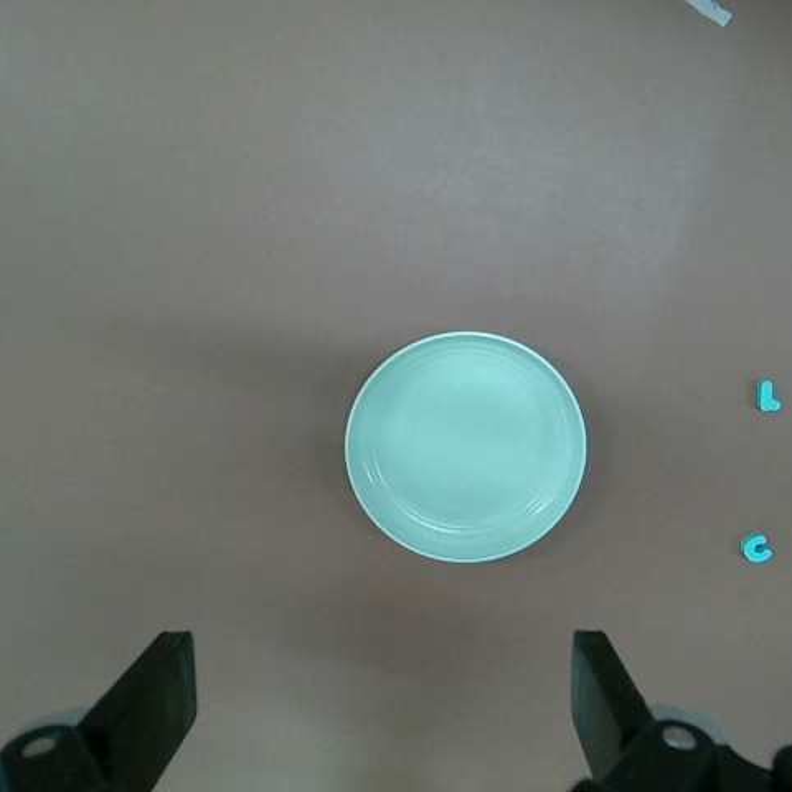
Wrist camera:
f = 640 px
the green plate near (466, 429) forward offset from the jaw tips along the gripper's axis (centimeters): 38
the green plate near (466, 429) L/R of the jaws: right
